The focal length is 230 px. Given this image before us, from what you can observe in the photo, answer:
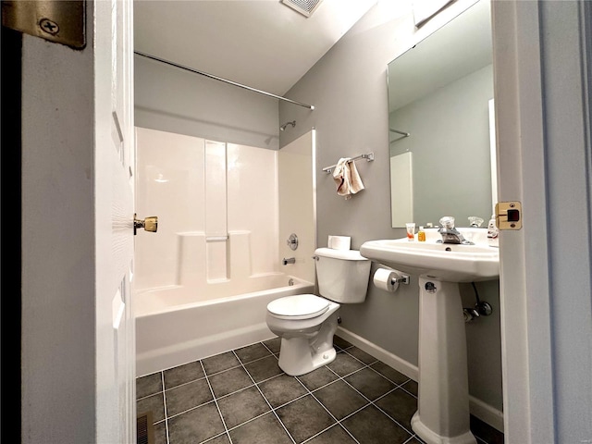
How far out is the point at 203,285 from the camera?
84.4 inches

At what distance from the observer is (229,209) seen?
2334 mm

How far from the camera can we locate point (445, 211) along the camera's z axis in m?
1.19

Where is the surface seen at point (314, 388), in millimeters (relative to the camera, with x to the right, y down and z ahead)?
(105, 921, 1267)

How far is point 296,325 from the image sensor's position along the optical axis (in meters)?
1.30

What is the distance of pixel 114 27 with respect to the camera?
306 millimetres

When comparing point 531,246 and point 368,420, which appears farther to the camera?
point 368,420

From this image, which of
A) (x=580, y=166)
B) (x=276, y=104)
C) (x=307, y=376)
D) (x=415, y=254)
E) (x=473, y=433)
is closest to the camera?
(x=580, y=166)

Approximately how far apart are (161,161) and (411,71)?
6.54 ft

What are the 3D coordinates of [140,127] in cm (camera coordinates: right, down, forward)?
(-130, -79, 192)

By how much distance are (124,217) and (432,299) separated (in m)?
1.09

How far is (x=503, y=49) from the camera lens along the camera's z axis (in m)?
0.47

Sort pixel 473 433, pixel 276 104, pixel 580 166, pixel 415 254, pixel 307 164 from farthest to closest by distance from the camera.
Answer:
1. pixel 276 104
2. pixel 307 164
3. pixel 473 433
4. pixel 415 254
5. pixel 580 166

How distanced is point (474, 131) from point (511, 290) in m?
0.91

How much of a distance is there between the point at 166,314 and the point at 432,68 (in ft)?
7.00

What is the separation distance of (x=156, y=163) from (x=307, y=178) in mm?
1325

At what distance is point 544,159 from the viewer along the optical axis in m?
0.42

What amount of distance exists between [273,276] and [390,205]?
1.51 metres

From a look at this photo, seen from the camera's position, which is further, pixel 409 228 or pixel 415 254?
pixel 409 228

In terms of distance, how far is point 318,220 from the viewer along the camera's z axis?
6.64ft

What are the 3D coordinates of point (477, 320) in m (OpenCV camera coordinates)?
(0.86, 0.47, 1.08)

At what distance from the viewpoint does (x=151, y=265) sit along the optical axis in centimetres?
194

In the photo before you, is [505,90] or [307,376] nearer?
[505,90]
